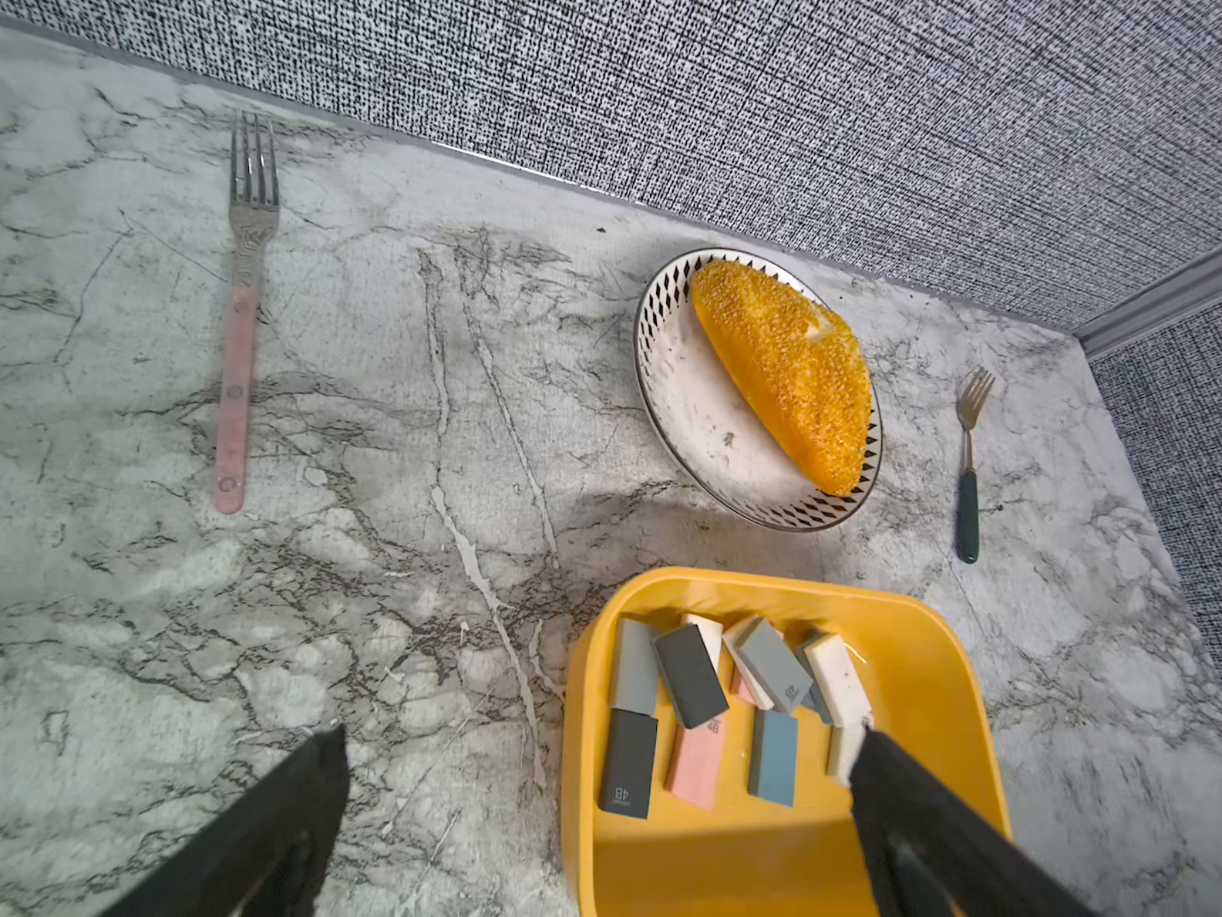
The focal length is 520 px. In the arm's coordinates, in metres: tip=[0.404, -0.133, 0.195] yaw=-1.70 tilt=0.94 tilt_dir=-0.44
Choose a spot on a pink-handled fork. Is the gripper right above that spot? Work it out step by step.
Pink-handled fork: pixel (250, 179)
Going straight down, the gripper lands at: (447, 723)
Offset right in the picture ≈ -0.140 m
Offset up in the picture ≈ 0.268 m
Picture right, in the arm's axes = (cos(yaw), sin(yaw)) = (cos(-1.70), sin(-1.70)) = (-0.129, -0.992)
Picture up, in the arm's axes = (-sin(yaw), cos(yaw)) = (0.992, -0.129)
Move = offset right × picture right + offset up × picture up = -0.140 × (-0.129, -0.992) + 0.268 × (0.992, -0.129) = (0.284, 0.104) m
Target = tip + move = (0.404, -0.133) + (0.284, 0.104) = (0.688, -0.029) m
Distance to move = √(0.284² + 0.104²) = 0.302 m
Lined up (within 0.02 m)? 0.302 ≥ 0.02, so no
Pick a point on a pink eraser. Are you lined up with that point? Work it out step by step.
Pink eraser: pixel (698, 745)
Going straight down, the gripper lands at: (447, 723)
Offset right in the picture ≈ 0.130 m
Offset up in the picture ≈ -0.011 m
Picture right, in the arm's axes = (cos(yaw), sin(yaw)) = (cos(-1.70), sin(-1.70)) = (-0.129, -0.992)
Picture up, in the arm's axes = (-sin(yaw), cos(yaw)) = (0.992, -0.129)
Move = offset right × picture right + offset up × picture up = 0.130 × (-0.129, -0.992) + (-0.011) × (0.992, -0.129) = (-0.028, -0.128) m
Target = tip + move = (0.404, -0.133) + (-0.028, -0.128) = (0.376, -0.261) m
Distance to move = √((-0.028)² + (-0.128)²) = 0.131 m
Lined up (within 0.02 m)? 0.131 ≥ 0.02, so no
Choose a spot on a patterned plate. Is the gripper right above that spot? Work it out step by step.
Patterned plate: pixel (708, 426)
Going straight down, the gripper lands at: (447, 723)
Offset right in the picture ≈ 0.155 m
Offset up in the picture ≈ 0.169 m
Picture right, in the arm's axes = (cos(yaw), sin(yaw)) = (cos(-1.70), sin(-1.70)) = (-0.129, -0.992)
Picture up, in the arm's axes = (-sin(yaw), cos(yaw)) = (0.992, -0.129)
Move = offset right × picture right + offset up × picture up = 0.155 × (-0.129, -0.992) + 0.169 × (0.992, -0.129) = (0.148, -0.176) m
Target = tip + move = (0.404, -0.133) + (0.148, -0.176) = (0.552, -0.309) m
Distance to move = √(0.148² + (-0.176)²) = 0.230 m
Lined up (within 0.02 m)? 0.230 ≥ 0.02, so no
